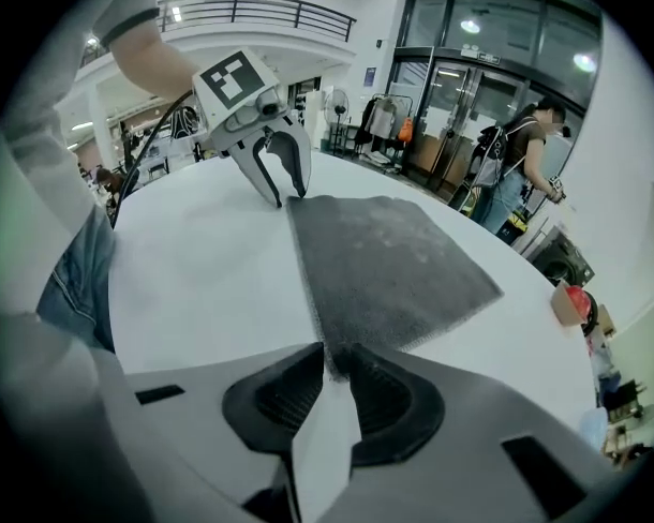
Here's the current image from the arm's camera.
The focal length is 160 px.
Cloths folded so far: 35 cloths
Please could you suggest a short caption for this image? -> Grippers handling a cloth on a table
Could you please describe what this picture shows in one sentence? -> Two grippers are at opposite ends of a grey cloth lying on a white table, with a person wearing a backpack standing near glass doors in the background.
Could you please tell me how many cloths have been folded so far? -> So far, 35 cloths have been folded.
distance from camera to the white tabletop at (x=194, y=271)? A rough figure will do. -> 152 millimetres
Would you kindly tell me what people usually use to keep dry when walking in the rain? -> An umbrella or raincoat
